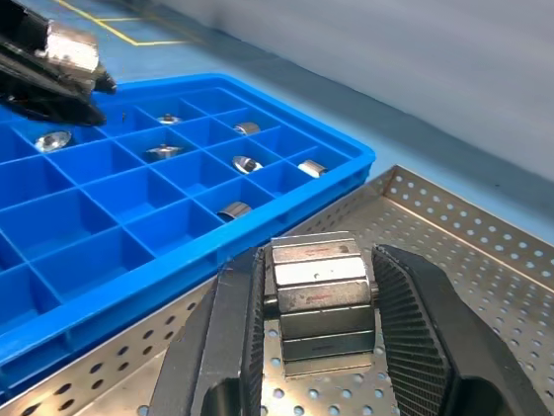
(1) The spot at pixel <171, 317> — depth (inches)?
Solution: 8.8
(2) Which has the lower depth value, the spot at pixel <58, 234> or the spot at pixel <322, 414>?
Solution: spot at pixel <322, 414>
(3) Give me the range from the camera to the spot at pixel <389, 324>. Measure in inches.
Solution: 3.4
(4) What's the camera's distance to the spot at pixel <447, 391> (inches)?
Solution: 2.3
(5) Estimate depth: the spot at pixel <551, 319>. Measure in inches.
Solution: 12.7
(6) Determine the distance from the spot at pixel <389, 324> to the spot at pixel <171, 317>. Measure in inches.
Solution: 6.5
(7) Length of the straight line joining the spot at pixel <551, 319> and the spot at pixel <447, 391> (inches)?
Solution: 13.3
